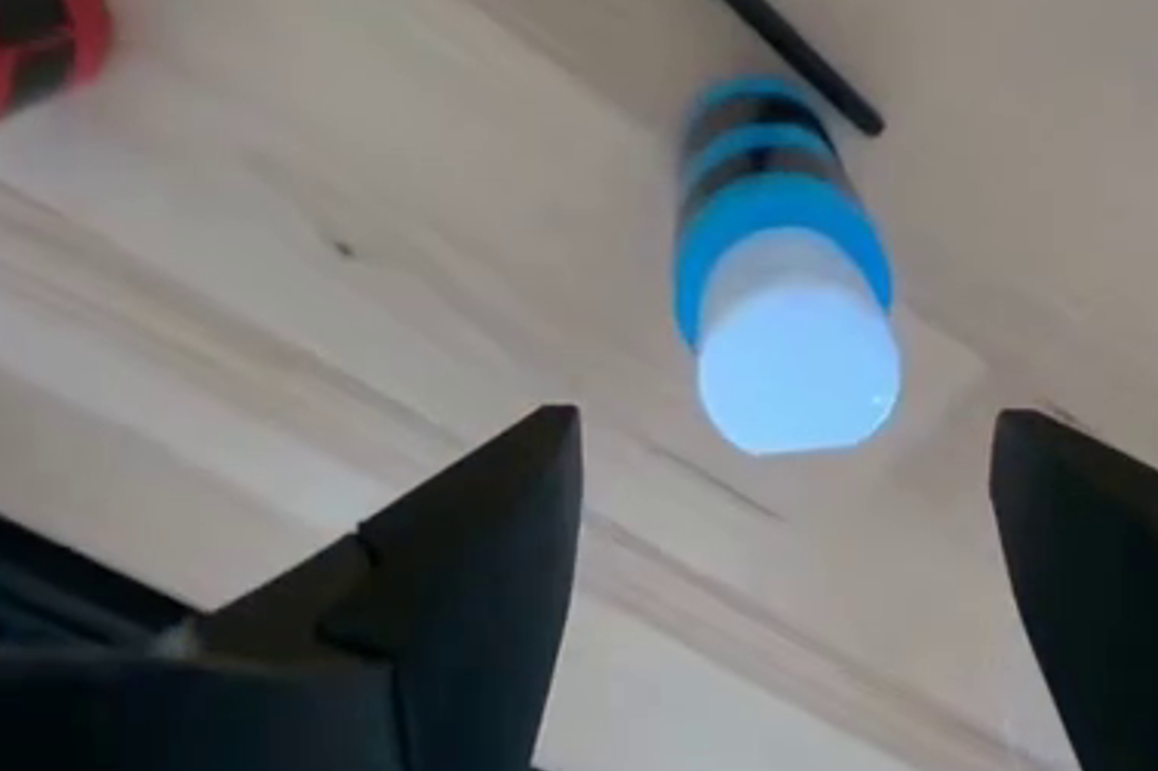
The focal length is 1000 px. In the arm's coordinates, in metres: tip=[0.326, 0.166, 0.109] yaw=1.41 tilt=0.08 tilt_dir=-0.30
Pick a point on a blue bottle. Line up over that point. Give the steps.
Blue bottle: pixel (778, 290)
Where the gripper would land: (788, 352)
Error right in the picture ~ -0.002 m
Error up in the picture ~ 0.009 m
Picture right, in the arm's axes = (cos(yaw), sin(yaw)) = (cos(1.41), sin(1.41)) = (0.160, 0.987)
Picture up, in the arm's axes = (-sin(yaw), cos(yaw)) = (-0.987, 0.160)
Move = error right * picture right + error up * picture up = -0.002 * (0.160, 0.987) + 0.009 * (-0.987, 0.160) = (-0.009, -0.001) m
Target = tip + move = (0.326, 0.166) + (-0.009, -0.001) = (0.317, 0.165) m
Distance to move = sqrt((-0.009)**2 + (-0.001)**2) = 0.009 m
Lined up to begin with (within 0.02 m)? 0.009 < 0.02, so yes
